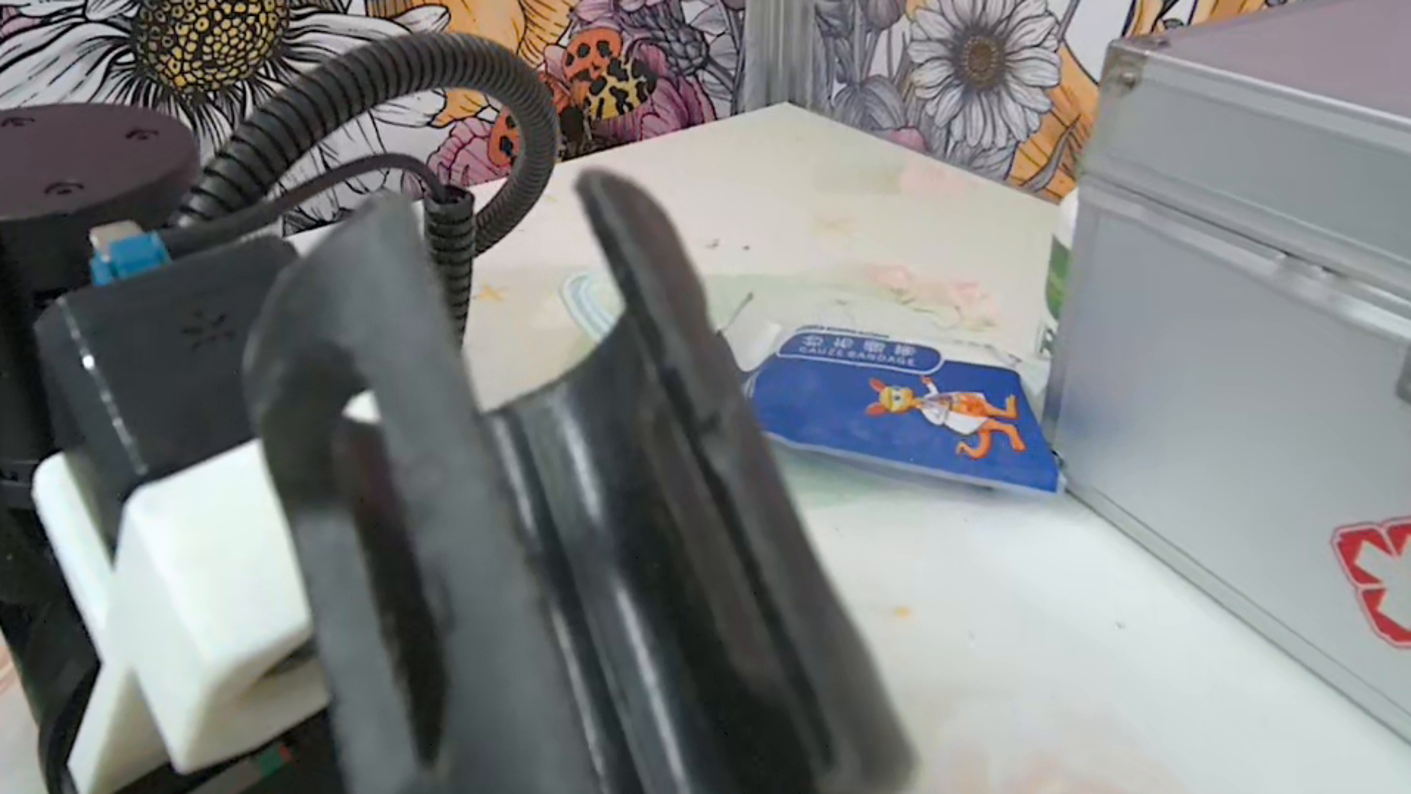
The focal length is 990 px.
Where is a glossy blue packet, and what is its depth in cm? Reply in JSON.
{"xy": [859, 395], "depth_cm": 39.6}
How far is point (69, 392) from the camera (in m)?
0.106
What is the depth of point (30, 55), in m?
0.588
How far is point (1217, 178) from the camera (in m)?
0.297
